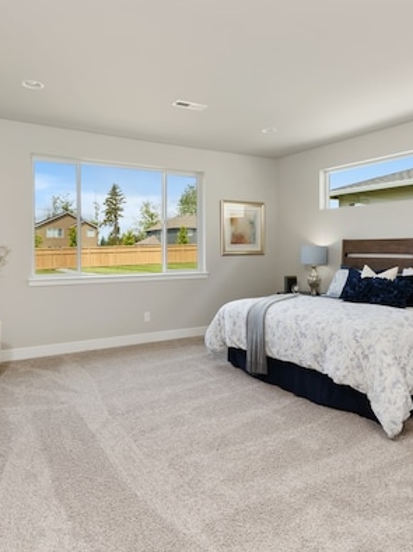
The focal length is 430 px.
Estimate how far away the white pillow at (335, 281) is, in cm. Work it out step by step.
Edge pixels: (343, 268), (332, 297)
Real size: about 35.7 cm
Size in pixels = sqrt((343 - 332)^2 + (297 - 268)^2) = 31 px
Distance = focal length * real size / size in pixels = 430 * 35.7 / 31 = 495.2 cm
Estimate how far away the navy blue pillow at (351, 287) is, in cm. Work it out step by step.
Edge pixels: (357, 269), (347, 301)
Real size: about 34.6 cm
Size in pixels = sqrt((357 - 347)^2 + (301 - 269)^2) = 34 px
Distance = focal length * real size / size in pixels = 430 * 34.6 / 34 = 437.6 cm
